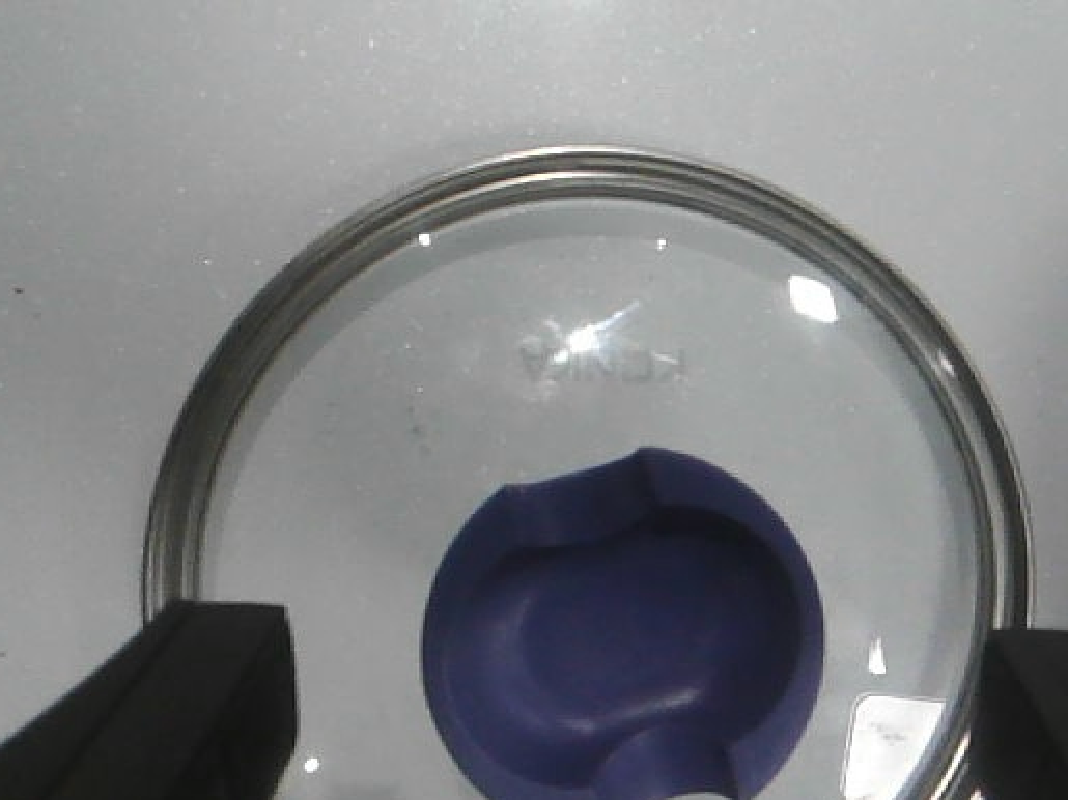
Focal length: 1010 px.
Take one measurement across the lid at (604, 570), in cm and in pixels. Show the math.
Real span ≈ 18.1 cm
Edge pixels: (146, 570), (1027, 570)
Span in the image = 1027 − 146 = 881 px
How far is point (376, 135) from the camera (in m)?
0.207
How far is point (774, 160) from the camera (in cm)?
21.5
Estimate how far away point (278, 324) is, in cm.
20.5
